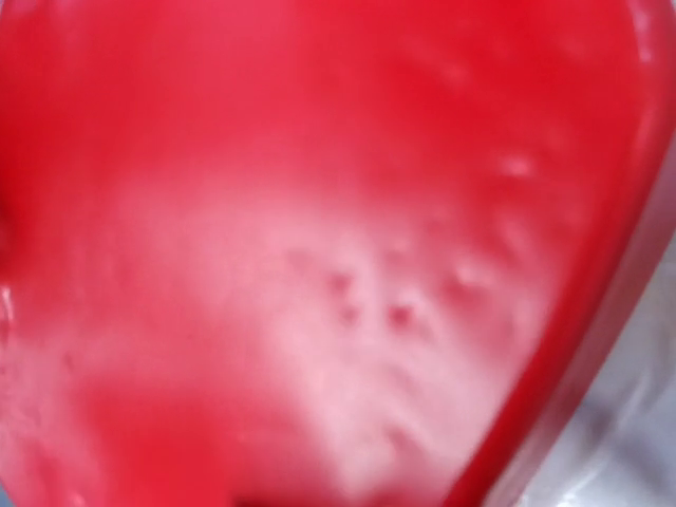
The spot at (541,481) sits 12.2 cm from the camera.
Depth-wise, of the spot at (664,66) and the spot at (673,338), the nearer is the spot at (664,66).
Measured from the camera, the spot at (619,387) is 11.1 cm away.
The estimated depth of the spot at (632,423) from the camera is 10.8 cm.
